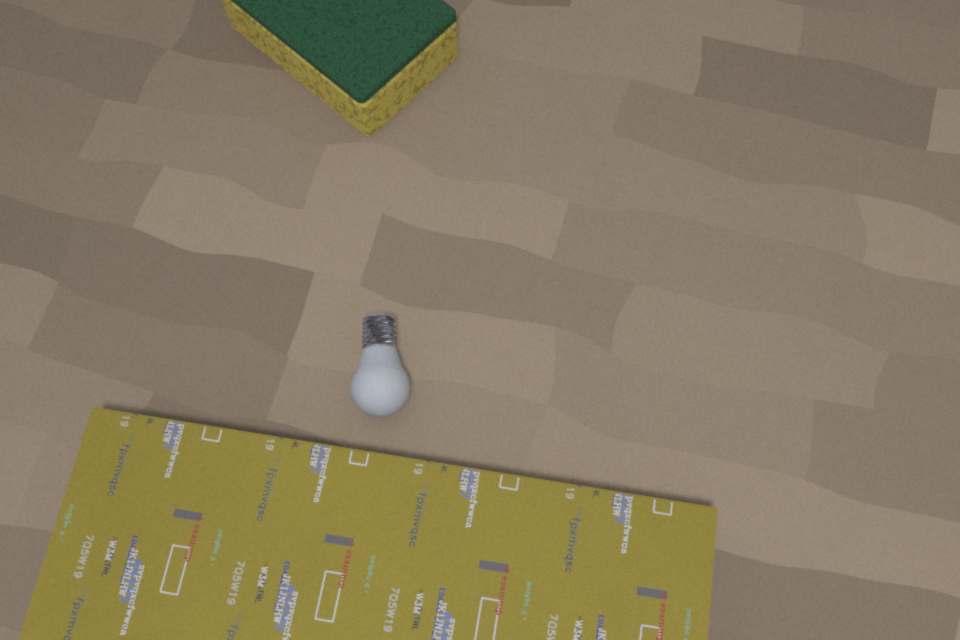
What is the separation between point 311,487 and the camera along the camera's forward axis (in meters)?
0.37

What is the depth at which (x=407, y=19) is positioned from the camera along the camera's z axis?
1.425 feet

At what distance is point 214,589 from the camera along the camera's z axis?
35.4 cm

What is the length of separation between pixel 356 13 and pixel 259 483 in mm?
206

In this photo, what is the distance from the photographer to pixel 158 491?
36.7cm

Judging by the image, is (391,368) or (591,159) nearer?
(391,368)

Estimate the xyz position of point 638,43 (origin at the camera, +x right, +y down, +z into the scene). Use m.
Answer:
(0.073, -0.128, 0.468)

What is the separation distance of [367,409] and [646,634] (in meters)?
0.13

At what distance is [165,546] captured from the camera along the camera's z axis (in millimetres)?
359

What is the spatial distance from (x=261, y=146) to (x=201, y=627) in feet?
0.69

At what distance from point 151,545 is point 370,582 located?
8.0cm

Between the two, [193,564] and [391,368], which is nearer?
[193,564]

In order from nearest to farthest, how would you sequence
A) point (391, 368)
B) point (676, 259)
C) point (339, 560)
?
point (339, 560) → point (391, 368) → point (676, 259)

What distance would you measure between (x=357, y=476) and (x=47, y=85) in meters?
0.24

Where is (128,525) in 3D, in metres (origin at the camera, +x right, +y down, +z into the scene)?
(-0.126, 0.074, 0.362)

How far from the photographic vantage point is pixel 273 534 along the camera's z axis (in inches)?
14.19

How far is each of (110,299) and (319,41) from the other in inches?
5.53

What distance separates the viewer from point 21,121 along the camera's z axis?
1.497 ft

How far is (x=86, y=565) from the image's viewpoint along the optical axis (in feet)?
1.17

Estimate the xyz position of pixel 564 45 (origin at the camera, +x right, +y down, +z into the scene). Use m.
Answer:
(0.039, -0.127, 0.468)

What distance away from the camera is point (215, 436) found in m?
0.37

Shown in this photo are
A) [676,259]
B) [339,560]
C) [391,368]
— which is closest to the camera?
[339,560]

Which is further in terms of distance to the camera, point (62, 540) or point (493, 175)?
point (493, 175)
